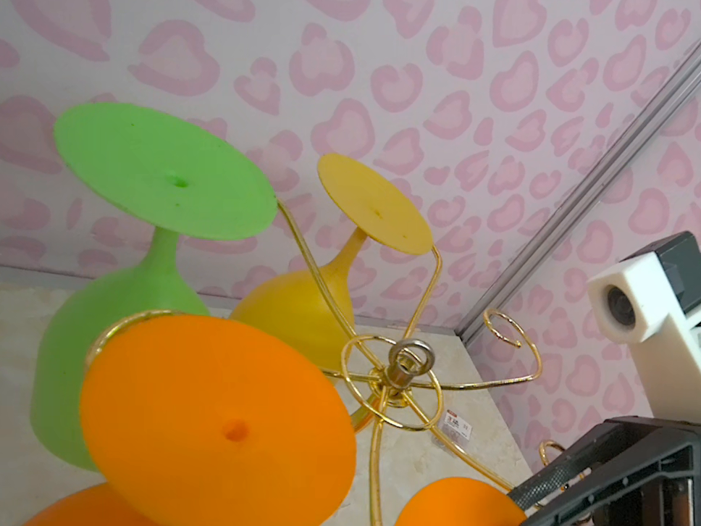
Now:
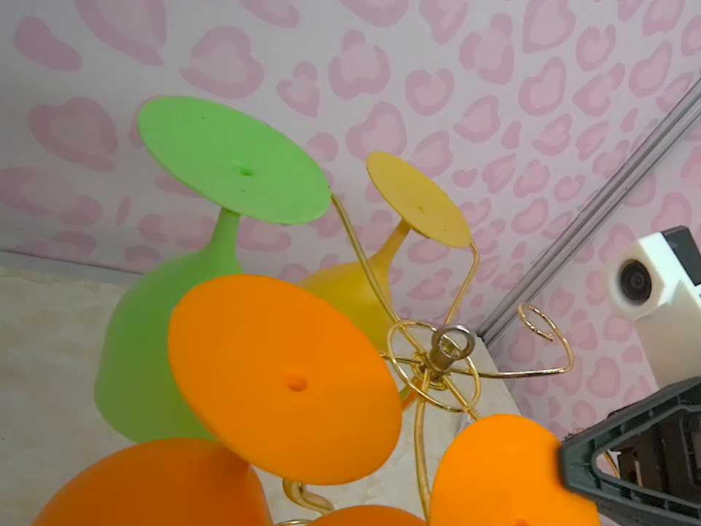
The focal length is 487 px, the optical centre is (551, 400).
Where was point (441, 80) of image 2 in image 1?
[408, 76]
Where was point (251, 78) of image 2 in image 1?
[206, 75]
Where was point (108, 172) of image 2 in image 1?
[56, 174]
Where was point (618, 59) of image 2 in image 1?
[592, 54]
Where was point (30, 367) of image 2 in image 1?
out of view
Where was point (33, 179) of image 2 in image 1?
out of view
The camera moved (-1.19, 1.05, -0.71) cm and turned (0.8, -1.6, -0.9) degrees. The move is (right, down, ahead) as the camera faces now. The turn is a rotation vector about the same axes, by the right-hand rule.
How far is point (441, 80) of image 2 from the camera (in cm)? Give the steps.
In image 1: (408, 76)
Lens distortion: small, but non-square pixels can throw off triangulation
Estimated depth ≈ 55.8 cm
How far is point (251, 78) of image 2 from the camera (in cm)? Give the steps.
In image 1: (206, 75)
Lens distortion: small, but non-square pixels can throw off triangulation
Estimated depth ≈ 46.2 cm
